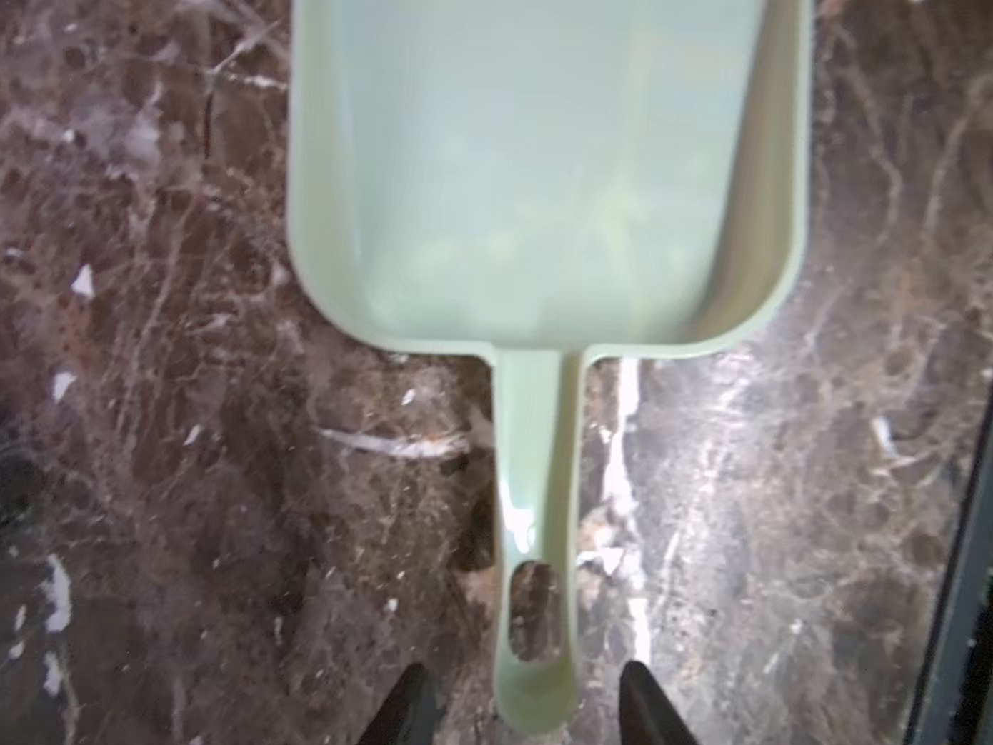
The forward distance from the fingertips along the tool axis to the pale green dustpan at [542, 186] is 8.4 centimeters.
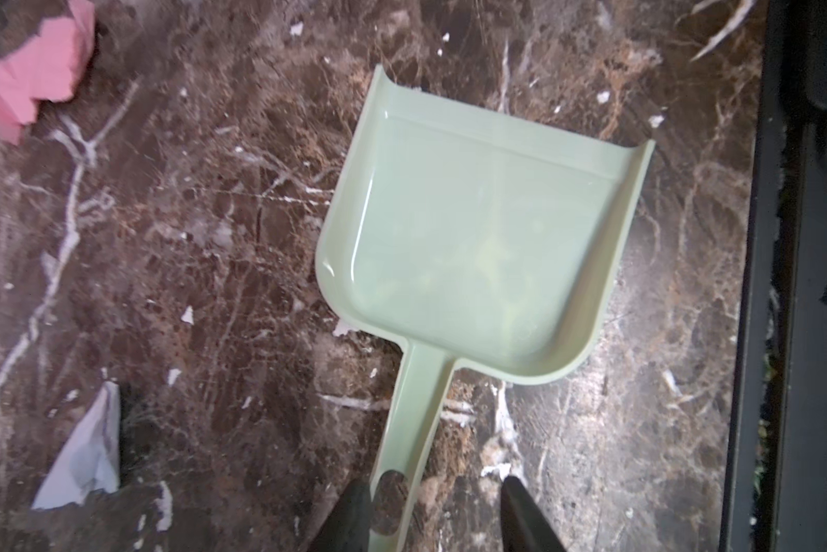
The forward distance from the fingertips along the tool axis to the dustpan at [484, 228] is 10.0 centimeters.
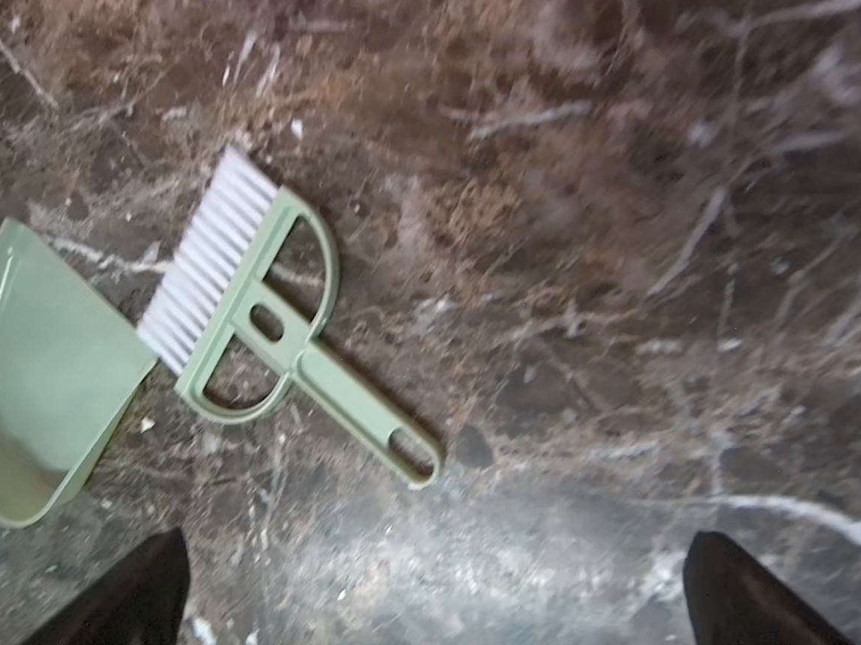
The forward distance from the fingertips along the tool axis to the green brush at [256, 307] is 14.8 centimeters.
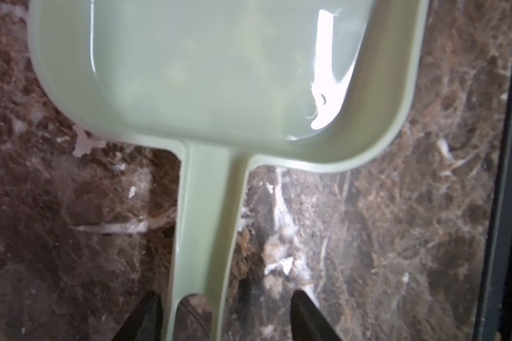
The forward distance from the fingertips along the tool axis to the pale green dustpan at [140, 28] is 4.9 centimeters.
